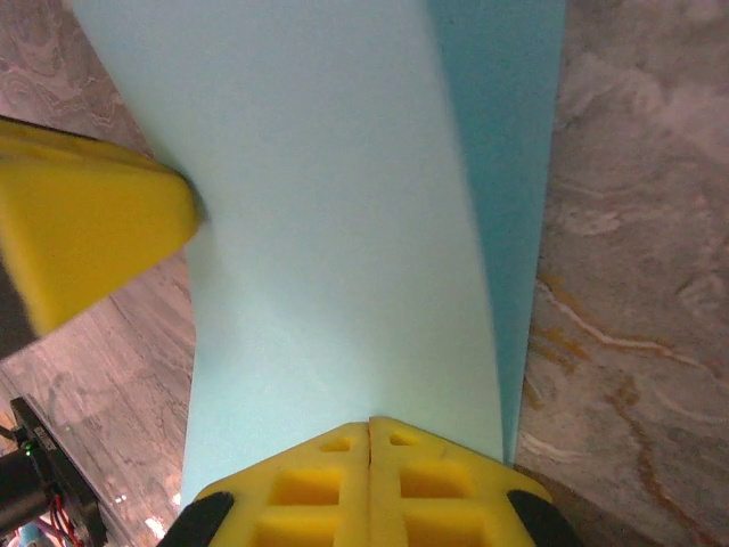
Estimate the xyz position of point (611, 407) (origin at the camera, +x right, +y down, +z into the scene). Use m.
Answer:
(0.033, 0.018, 0.060)

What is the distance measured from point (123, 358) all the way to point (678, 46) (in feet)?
0.701

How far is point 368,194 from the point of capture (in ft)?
0.251

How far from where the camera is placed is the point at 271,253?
10.0 cm

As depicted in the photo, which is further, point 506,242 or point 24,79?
point 24,79

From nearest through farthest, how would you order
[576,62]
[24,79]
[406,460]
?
[576,62] → [406,460] → [24,79]

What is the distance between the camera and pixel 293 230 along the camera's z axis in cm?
9.3

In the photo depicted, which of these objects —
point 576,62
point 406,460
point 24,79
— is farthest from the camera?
point 24,79

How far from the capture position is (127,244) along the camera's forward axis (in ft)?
0.309

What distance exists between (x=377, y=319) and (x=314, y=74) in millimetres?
45

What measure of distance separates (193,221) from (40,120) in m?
0.128

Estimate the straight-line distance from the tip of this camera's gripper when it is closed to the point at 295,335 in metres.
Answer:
0.029

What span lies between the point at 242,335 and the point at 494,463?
7.3cm

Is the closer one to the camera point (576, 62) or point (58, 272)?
point (576, 62)

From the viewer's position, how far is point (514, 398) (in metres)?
0.069

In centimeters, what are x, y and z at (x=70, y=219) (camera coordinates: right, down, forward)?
(-5.7, -1.1, 8.5)

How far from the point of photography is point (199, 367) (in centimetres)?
14.2

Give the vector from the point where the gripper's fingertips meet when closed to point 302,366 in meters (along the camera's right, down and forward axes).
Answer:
(-0.016, -0.014, 0.011)

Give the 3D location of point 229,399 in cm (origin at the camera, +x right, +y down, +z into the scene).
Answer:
(-4.1, 3.8, 13.4)

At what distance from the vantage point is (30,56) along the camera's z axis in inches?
6.58

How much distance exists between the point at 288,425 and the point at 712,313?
0.095 metres

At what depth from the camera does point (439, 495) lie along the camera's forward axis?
0.239ft

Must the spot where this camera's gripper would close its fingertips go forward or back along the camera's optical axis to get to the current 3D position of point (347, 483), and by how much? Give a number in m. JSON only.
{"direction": "back", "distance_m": 0.027}

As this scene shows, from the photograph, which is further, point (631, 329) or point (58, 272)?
point (58, 272)

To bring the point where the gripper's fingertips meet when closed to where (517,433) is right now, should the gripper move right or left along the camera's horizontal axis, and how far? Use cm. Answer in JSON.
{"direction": "right", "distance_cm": 2.3}

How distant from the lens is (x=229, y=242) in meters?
0.109
